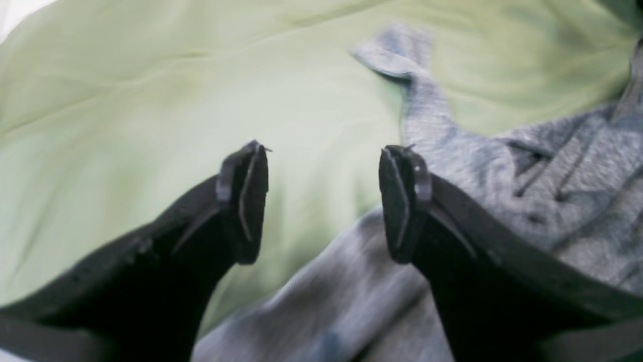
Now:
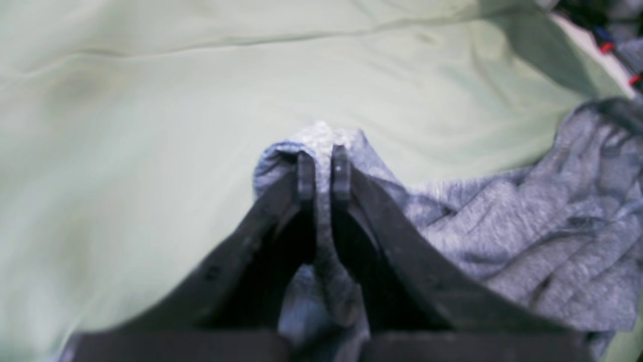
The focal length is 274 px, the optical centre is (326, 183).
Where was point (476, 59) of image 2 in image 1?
out of view
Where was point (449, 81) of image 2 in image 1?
[514, 24]
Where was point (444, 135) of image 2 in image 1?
[518, 80]
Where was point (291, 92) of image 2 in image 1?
[360, 63]
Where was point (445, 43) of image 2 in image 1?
out of view
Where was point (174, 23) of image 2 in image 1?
[241, 18]
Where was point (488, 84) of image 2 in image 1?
[557, 21]
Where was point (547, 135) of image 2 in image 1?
[629, 64]
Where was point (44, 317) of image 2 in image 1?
hidden
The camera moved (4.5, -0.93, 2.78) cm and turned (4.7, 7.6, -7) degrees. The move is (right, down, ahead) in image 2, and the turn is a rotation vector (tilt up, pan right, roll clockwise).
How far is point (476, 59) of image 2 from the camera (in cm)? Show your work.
In image 1: out of view, so can't triangulate
Depth by eye ≈ 34.5 cm
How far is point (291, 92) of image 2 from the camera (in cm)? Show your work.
In image 1: (360, 63)
Lens distortion: small
Without the rotation = (360, 63) rotated by (-4.7, -7.6, 7) degrees = (335, 93)
Parallax in x = 335 - 291 = 44 px
Pixels from centre = 335 - 326 = 9 px
Depth = (focal length * move right - pixels from centre * move ahead) / parallax = (274 * 4.5 - 9 * 2.78) / 44 = (1233 - 25.02) / 44 = 1207.98 / 44 = 27.5 cm
